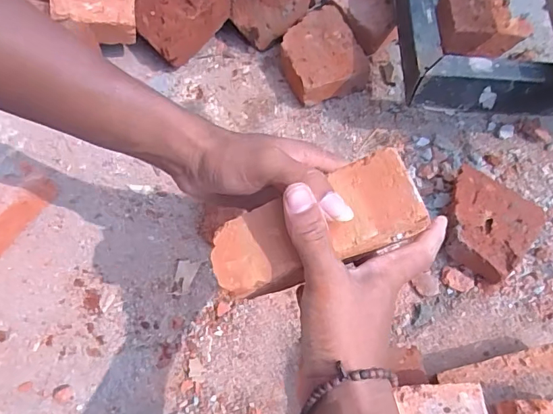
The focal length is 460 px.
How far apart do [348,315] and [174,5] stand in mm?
539

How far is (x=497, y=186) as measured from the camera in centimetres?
55.9

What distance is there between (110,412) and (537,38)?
81.2 cm

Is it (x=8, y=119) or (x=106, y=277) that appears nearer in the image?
(x=106, y=277)

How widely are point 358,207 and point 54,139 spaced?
0.487 meters

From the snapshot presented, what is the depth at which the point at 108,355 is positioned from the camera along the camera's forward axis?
1.649 ft

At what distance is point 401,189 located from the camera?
27.3cm

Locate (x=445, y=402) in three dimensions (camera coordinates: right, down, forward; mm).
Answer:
(150, 174, 403)

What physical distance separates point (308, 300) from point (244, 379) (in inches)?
11.13

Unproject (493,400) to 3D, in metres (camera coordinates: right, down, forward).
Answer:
(0.214, 0.192, 0.448)

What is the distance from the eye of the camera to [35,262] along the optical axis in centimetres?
54.2

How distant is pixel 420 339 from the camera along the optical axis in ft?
1.722

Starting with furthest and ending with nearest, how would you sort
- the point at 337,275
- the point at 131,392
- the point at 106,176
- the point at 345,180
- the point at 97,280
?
the point at 106,176 → the point at 97,280 → the point at 131,392 → the point at 345,180 → the point at 337,275

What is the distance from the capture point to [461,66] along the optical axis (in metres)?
0.520

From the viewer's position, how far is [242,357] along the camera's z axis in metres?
0.512

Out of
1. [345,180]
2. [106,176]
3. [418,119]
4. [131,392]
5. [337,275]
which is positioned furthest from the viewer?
[418,119]

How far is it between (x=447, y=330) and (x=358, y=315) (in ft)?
1.062

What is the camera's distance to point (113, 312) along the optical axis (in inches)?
20.53

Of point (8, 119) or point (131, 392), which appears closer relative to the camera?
point (131, 392)

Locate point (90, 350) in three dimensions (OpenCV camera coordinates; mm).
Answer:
(-206, 159, 504)

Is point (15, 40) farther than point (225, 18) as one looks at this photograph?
No

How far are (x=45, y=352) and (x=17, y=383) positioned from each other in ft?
0.125

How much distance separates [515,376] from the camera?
46.4 cm
